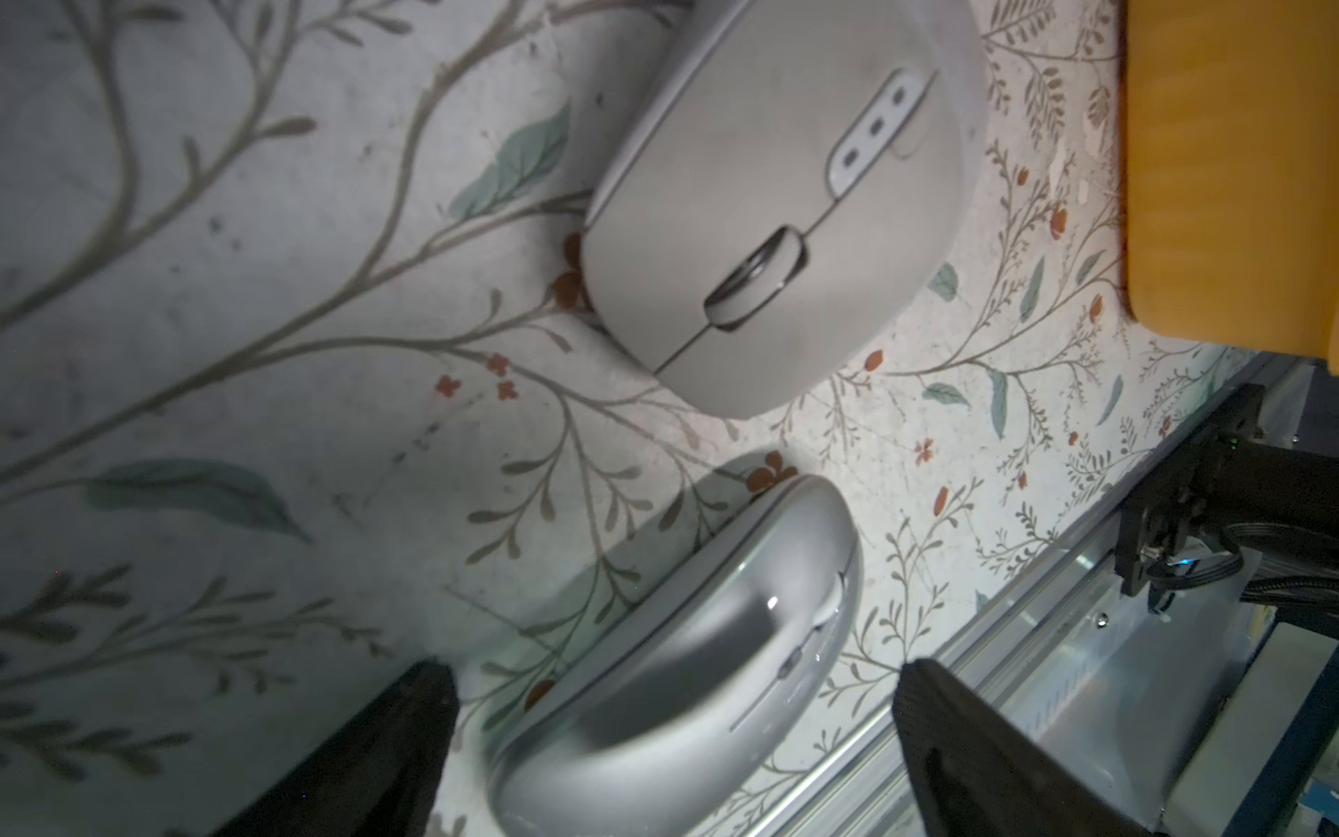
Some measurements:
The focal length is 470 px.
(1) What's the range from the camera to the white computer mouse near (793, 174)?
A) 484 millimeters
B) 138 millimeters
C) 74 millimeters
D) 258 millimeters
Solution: C) 74 millimeters
